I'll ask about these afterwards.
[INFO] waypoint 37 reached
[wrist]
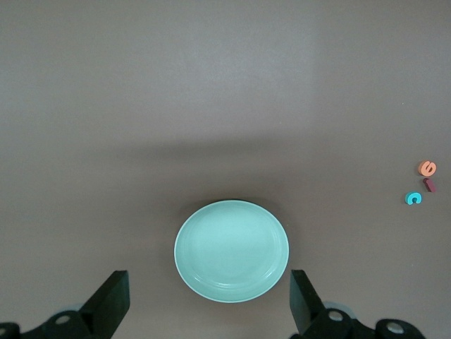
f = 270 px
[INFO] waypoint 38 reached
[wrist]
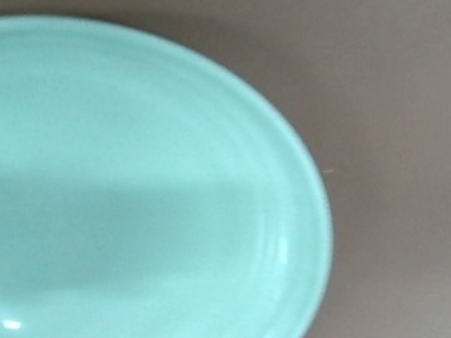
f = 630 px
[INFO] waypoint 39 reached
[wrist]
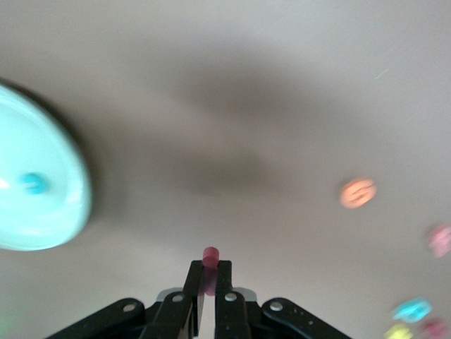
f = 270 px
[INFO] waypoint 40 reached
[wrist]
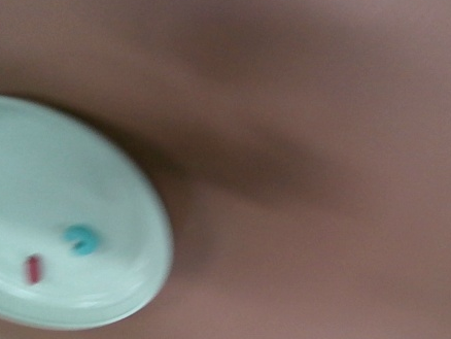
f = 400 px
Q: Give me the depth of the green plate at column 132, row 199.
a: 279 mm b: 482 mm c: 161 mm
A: a
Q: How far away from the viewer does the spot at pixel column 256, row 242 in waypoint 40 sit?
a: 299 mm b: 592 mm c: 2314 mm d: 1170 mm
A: a
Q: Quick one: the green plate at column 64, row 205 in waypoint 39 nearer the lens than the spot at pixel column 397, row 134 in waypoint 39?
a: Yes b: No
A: b
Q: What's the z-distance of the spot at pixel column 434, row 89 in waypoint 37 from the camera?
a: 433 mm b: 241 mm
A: a
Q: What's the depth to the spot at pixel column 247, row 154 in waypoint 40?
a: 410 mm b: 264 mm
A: b
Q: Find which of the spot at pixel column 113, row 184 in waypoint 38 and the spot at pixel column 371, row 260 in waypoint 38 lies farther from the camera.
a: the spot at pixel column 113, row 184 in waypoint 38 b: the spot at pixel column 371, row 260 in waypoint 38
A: b
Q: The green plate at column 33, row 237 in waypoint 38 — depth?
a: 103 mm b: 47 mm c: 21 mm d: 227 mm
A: d
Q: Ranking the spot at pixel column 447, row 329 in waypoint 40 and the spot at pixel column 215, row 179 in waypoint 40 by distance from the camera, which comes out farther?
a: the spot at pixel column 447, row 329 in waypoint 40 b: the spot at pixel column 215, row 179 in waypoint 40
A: a
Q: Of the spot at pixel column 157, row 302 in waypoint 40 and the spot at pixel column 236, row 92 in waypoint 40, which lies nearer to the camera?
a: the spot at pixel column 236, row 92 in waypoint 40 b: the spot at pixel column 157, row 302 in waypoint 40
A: a
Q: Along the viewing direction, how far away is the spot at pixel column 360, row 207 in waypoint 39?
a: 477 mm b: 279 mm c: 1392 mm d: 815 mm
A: b
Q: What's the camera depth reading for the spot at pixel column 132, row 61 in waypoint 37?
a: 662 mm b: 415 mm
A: b
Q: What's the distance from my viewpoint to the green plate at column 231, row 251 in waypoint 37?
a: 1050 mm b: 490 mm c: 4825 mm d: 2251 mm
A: b
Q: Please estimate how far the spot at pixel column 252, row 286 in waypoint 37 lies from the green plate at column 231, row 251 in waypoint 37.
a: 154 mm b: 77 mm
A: b
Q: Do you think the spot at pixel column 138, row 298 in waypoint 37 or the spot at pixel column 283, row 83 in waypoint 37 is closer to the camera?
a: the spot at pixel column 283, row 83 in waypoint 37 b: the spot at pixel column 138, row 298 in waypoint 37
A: a
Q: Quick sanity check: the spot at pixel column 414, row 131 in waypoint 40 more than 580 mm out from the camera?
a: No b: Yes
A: a
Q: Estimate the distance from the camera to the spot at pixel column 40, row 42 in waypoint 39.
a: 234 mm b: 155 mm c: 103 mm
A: a
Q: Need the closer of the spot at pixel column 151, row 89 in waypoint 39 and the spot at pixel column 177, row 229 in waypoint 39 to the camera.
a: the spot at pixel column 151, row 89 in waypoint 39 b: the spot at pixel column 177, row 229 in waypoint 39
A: a
